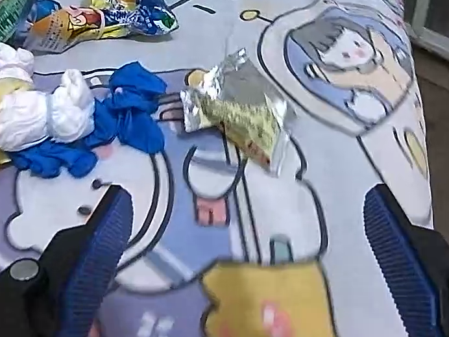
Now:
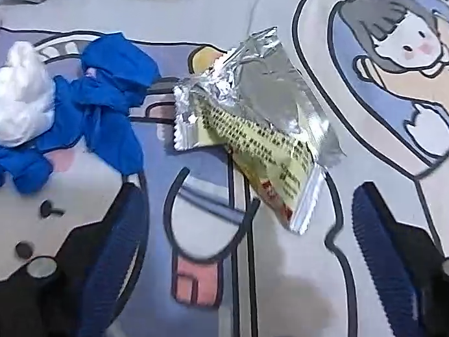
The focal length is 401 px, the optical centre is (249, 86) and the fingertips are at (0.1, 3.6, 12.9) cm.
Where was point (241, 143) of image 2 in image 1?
[230, 118]
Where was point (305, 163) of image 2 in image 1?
[274, 126]
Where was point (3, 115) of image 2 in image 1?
[65, 117]
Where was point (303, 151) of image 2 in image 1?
[272, 119]
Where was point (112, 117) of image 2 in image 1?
[140, 116]
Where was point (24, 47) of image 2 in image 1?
[74, 72]
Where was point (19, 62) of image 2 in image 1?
[71, 82]
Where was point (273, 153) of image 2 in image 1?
[252, 121]
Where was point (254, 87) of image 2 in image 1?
[234, 89]
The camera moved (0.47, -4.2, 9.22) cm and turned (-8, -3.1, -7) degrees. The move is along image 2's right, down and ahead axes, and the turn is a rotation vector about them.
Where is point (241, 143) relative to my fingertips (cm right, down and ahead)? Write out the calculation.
Same point in image 1: (230, 118)
Lens distortion: small
With the camera's turn undone = (230, 118) rotated by (8, 3.1, 7) degrees = (251, 61)
Parallax in y = 61 − 143 = -82 px
Pixels from centre = 61 − 86 = -25 px
Depth = (focal length × move down − pixels from centre × move ahead) ÷ parallax = (401 × (-4.2) − (-25) × 9.22) ÷ (-82) = (-1684.2 − (-230.5)) ÷ (-82) = -1453.7 ÷ (-82) = 17.7 cm
Right of the camera = (x − centre x) × depth ÷ focal length = (241 − 249) × 17.7 ÷ 401 = -0.4 cm
Down from the camera = (y − centre y) × depth ÷ focal length = (143 − 86) × 17.7 ÷ 401 = 2.5 cm
From the fingertips = (right, down, depth) − fingertips = (-0.4, 2.5, 17.7) − (0.1, 3.6, 12.9) = (-0.5, -1.1, 4.8) cm
Between the fingers? no
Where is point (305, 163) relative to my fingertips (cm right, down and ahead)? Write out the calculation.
Same point in image 1: (274, 126)
Lens distortion: small
With the camera's turn undone = (274, 126) rotated by (8, 3.1, 7) degrees = (294, 74)
Parallax in y = 74 − 163 = -89 px
Pixels from centre = 74 − 86 = -12 px
Depth = (focal length × move down − pixels from centre × move ahead) ÷ parallax = (401 × (-4.2) − (-12) × 9.22) ÷ (-89) = (-1684.2 − (-110.64)) ÷ (-89) = -1573.56 ÷ (-89) = 17.7 cm
Right of the camera = (x − centre x) × depth ÷ focal length = (305 − 249) × 17.7 ÷ 401 = 2.5 cm
Down from the camera = (y − centre y) × depth ÷ focal length = (163 − 86) × 17.7 ÷ 401 = 3.4 cm
From the fingertips = (right, down, depth) − fingertips = (2.5, 3.4, 17.7) − (0.1, 3.6, 12.9) = (2.4, -0.2, 4.8) cm
Between the fingers? no
